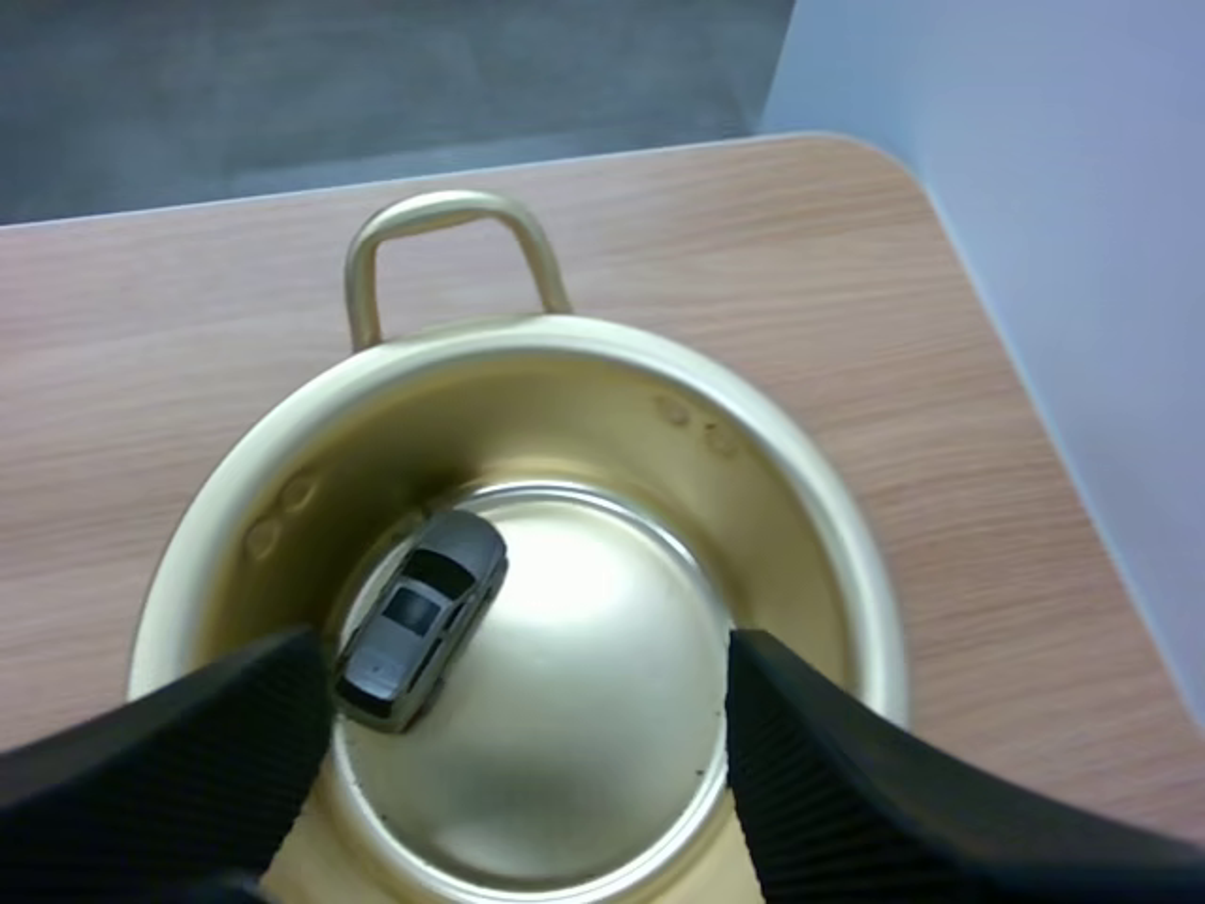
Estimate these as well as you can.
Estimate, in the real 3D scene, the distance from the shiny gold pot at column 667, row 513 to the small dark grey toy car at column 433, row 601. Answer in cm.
7.7 cm
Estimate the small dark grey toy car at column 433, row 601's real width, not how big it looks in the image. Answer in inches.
1.1 in
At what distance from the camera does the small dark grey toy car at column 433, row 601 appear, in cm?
21.2 cm
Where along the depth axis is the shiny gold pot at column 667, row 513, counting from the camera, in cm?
23.4 cm
